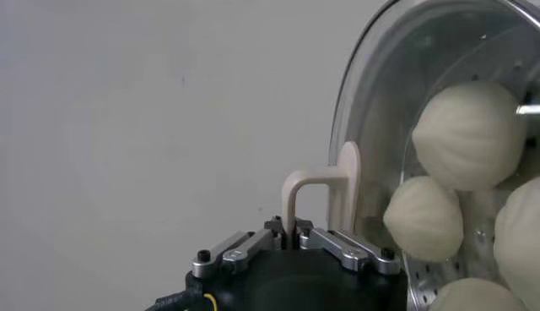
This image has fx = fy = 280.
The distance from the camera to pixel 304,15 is 18.5 inches.
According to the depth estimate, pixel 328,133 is 19.2 inches from the camera.
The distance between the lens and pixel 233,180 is 19.5 inches.
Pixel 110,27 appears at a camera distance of 18.7 inches.
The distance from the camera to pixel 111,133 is 19.3 inches.
